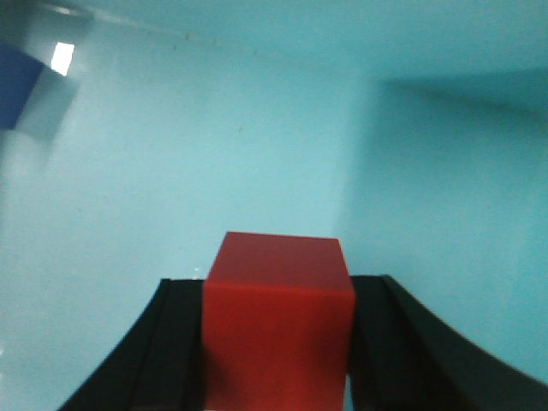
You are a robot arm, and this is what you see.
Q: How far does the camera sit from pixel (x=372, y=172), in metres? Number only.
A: 0.213
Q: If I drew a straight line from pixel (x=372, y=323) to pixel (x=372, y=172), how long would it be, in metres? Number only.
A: 0.131
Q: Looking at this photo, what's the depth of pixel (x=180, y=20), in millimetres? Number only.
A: 193
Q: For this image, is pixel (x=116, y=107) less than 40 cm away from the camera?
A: Yes
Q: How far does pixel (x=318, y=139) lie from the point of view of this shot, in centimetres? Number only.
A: 21.2
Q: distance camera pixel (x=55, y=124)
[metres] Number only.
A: 0.210
